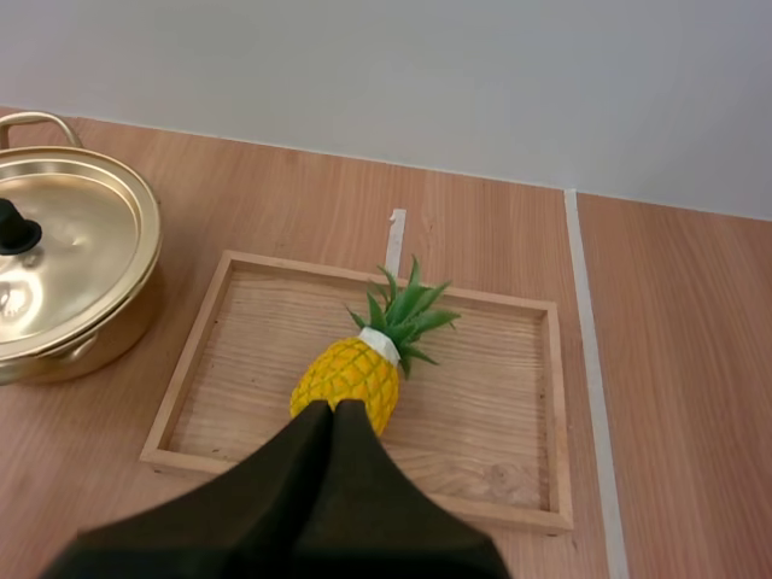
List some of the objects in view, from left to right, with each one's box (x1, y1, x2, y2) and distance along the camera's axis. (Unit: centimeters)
1. gold metal pot: [0, 112, 163, 385]; 30.0 cm
2. wooden tray: [141, 252, 572, 534]; 31.7 cm
3. yellow toy pineapple: [291, 257, 458, 435]; 27.5 cm

